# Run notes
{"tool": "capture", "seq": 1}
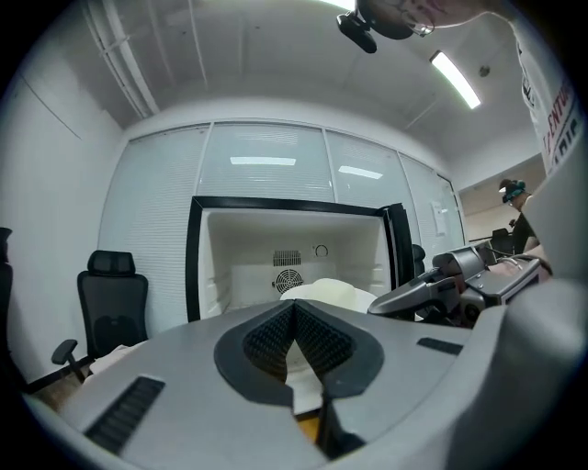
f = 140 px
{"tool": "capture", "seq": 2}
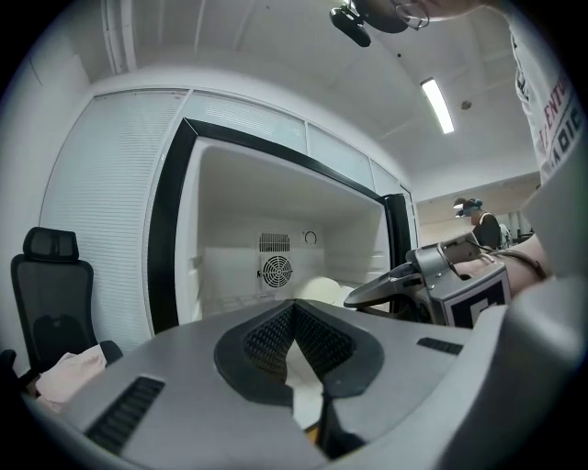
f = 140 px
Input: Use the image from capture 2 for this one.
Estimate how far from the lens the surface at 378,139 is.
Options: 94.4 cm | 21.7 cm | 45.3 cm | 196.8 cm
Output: 196.8 cm
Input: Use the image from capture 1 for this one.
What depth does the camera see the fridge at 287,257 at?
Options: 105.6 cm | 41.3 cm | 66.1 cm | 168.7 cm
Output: 41.3 cm
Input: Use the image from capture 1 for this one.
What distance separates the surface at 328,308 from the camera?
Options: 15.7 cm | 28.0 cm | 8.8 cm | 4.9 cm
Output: 8.8 cm
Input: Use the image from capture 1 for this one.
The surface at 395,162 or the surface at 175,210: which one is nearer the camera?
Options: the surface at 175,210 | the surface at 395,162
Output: the surface at 175,210
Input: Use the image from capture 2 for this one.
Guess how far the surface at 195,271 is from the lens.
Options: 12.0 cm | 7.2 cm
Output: 12.0 cm
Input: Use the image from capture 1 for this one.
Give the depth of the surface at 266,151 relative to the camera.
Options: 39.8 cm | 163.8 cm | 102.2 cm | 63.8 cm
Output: 102.2 cm
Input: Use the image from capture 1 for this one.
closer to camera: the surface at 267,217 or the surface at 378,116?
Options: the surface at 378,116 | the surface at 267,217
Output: the surface at 267,217
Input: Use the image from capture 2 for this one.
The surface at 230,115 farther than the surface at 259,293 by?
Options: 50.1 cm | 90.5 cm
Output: 50.1 cm
